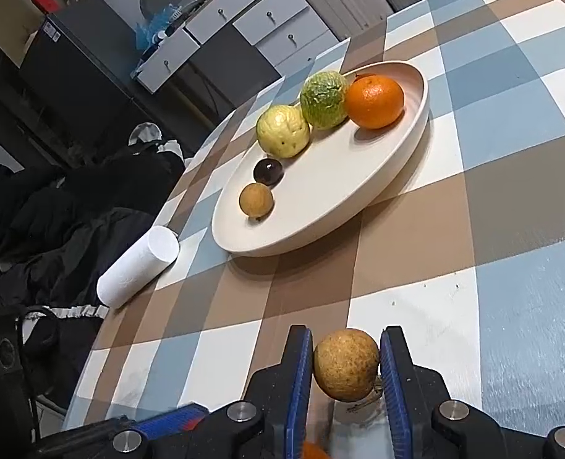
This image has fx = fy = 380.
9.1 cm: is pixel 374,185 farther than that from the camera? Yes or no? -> Yes
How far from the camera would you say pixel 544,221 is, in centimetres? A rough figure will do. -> 14 cm
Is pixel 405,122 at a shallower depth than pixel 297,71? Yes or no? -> Yes
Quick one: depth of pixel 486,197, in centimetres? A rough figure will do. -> 17 cm
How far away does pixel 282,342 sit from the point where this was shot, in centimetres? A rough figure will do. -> 21 cm
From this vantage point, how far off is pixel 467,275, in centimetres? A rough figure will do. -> 16 cm
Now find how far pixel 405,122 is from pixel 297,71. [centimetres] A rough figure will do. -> 40 cm
